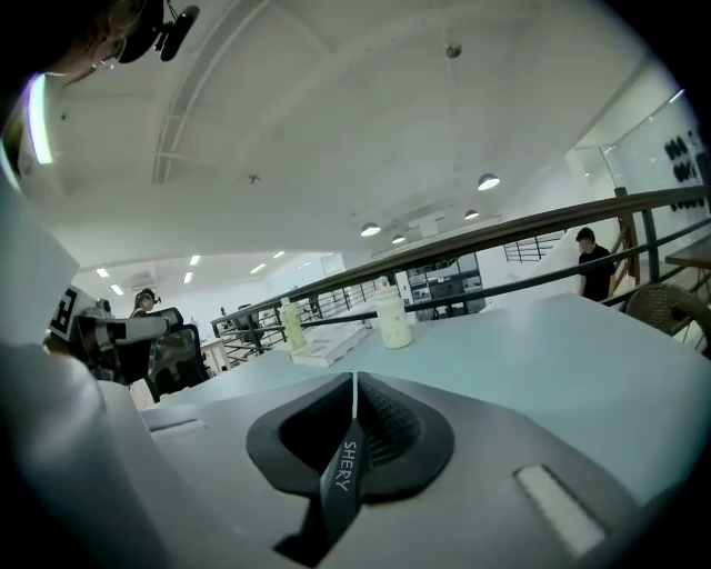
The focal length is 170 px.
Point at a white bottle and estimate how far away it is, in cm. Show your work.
Pixel: (396, 332)
Opposite edges: (383, 282), (400, 347)
Size in the image = √((400 − 383)² + (347 − 282)²) = 67 px
Actual size ≈ 18.0 cm
Depth = focal length × actual size / size in the image = 170 × 18.0 / 67 = 45.7 cm
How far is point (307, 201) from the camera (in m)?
4.052
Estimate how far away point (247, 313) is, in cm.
149.9
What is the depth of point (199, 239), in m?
2.482
